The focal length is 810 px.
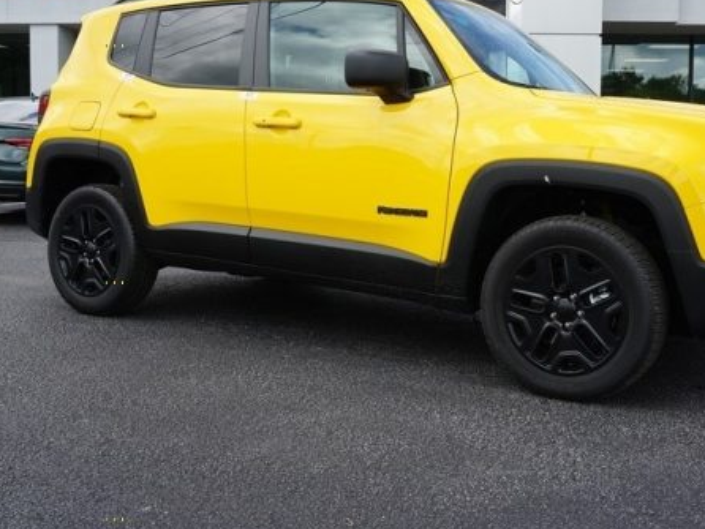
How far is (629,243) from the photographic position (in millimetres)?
3284

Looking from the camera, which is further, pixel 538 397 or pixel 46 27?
pixel 46 27

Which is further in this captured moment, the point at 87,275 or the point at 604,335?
the point at 87,275

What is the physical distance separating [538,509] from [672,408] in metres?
1.17

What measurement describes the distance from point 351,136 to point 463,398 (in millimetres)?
1331

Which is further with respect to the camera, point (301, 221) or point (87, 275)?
point (87, 275)

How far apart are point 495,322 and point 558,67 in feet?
5.81

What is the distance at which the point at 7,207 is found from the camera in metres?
12.2

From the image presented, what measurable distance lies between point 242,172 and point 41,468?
1.85 m

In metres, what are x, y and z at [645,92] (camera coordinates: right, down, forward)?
(7.12, -4.17, 18.94)

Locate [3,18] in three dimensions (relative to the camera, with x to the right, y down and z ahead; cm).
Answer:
(-827, -590, 1972)

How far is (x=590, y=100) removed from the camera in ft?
11.7

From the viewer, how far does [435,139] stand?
3657mm

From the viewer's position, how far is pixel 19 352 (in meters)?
4.39

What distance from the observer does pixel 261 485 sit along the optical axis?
2.78m

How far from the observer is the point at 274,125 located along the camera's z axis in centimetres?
414

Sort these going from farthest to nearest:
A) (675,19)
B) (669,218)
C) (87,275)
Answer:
(675,19) > (87,275) > (669,218)

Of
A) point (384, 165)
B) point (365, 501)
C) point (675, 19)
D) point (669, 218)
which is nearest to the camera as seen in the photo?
point (365, 501)

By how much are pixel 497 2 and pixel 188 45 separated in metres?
11.4

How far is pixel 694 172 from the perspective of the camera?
311cm

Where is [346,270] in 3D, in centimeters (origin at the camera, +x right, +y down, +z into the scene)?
(-2, 3, 399)

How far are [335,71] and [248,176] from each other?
0.71 metres

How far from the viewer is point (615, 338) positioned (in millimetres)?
3352
